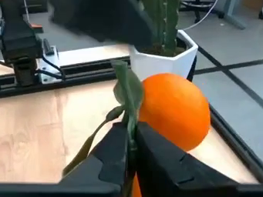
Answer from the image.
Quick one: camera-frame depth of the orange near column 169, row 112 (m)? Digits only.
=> 0.121
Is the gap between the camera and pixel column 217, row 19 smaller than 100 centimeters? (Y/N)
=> N
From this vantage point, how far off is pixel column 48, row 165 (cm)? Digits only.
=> 43.3
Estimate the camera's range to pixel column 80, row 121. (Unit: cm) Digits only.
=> 52.1
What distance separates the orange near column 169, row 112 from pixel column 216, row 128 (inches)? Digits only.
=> 17.0
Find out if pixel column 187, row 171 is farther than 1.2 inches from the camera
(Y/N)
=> Y
